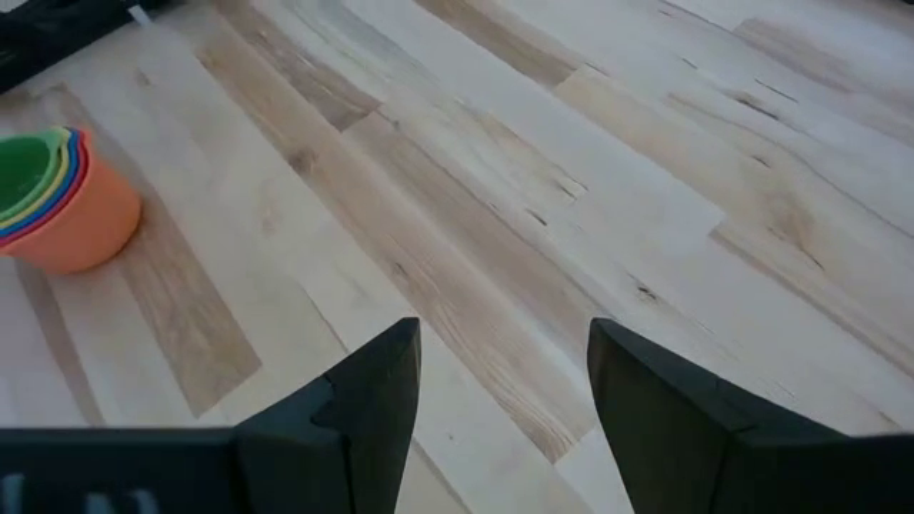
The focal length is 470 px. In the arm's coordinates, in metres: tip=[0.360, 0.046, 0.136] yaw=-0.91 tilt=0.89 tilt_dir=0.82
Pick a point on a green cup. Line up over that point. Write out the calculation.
Green cup: pixel (30, 152)
Going straight down, the gripper lands at: (540, 439)
Gap right in the image ≈ -0.300 m
Gap up in the image ≈ 0.162 m
Image right, in the arm's axes = (cos(yaw), sin(yaw)) = (cos(-0.91), sin(-0.91)) = (0.614, -0.790)
Image up, in the arm's axes = (-sin(yaw), cos(yaw)) = (0.790, 0.614)
Move = gap right · image right + gap up · image up = -0.300 · (0.614, -0.790) + 0.162 · (0.790, 0.614) = (-0.056, 0.336) m
Goal = tip + move = (0.360, 0.046) + (-0.056, 0.336) = (0.304, 0.382) m
Distance to move = √((-0.056)² + 0.336²) = 0.341 m
Already lined up (within 0.02 m)? 0.341 ≥ 0.02, so no
